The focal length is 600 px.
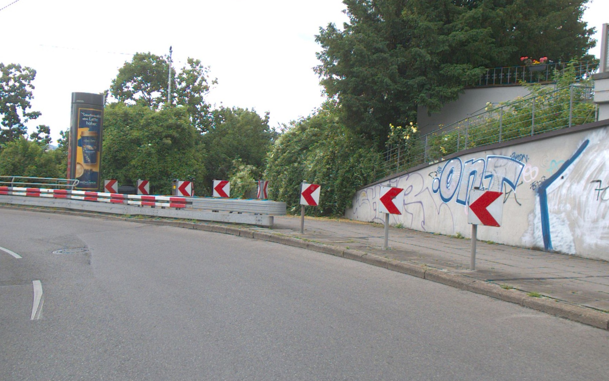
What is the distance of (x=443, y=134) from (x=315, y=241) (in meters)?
5.83

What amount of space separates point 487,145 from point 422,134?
5957 mm

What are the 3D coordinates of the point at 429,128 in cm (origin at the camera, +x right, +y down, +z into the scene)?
(424, -201, 2048)

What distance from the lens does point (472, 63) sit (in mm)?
19441

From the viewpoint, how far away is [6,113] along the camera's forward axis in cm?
4052

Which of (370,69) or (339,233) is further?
(370,69)

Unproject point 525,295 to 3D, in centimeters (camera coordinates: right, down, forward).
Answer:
(273, 123, 747)

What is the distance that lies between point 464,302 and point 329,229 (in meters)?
8.69

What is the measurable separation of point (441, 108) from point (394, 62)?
2.21 metres

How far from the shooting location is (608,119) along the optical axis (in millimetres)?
12279

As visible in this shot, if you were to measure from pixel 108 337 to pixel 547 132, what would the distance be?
1037cm

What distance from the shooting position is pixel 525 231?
43.1ft

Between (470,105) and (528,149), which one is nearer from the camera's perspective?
(528,149)

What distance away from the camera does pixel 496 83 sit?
22.4 m

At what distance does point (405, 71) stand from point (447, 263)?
11489mm

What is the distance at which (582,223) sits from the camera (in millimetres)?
11739

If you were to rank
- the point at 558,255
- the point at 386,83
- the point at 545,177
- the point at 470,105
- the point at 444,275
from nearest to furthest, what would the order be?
the point at 444,275 → the point at 558,255 → the point at 545,177 → the point at 386,83 → the point at 470,105

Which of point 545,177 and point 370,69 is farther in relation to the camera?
point 370,69

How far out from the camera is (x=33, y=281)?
31.5 ft

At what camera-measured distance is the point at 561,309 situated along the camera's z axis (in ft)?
22.6

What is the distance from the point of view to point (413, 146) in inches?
740

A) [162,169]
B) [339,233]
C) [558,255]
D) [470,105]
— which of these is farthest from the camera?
[162,169]

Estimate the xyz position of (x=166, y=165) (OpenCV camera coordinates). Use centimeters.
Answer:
(-759, -130, 3306)
